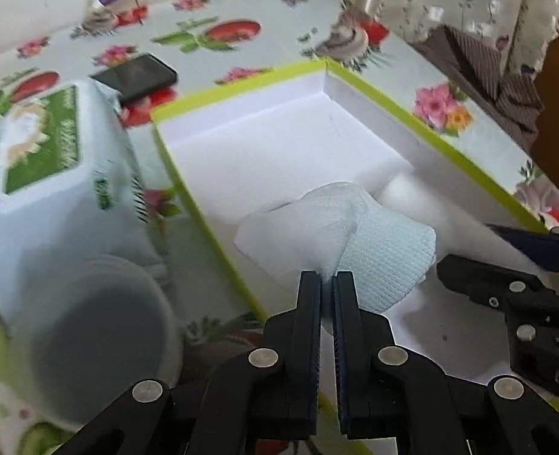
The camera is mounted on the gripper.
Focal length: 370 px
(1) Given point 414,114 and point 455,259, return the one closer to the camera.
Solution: point 455,259
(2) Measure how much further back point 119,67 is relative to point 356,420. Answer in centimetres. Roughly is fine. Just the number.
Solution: 26
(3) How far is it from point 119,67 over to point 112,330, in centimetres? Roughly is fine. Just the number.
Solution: 30
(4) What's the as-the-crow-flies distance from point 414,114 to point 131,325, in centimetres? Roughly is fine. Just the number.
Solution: 26
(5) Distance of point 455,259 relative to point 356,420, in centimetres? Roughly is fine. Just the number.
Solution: 12
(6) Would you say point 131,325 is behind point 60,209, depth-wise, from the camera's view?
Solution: No.
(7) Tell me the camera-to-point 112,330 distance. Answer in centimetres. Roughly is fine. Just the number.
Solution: 12
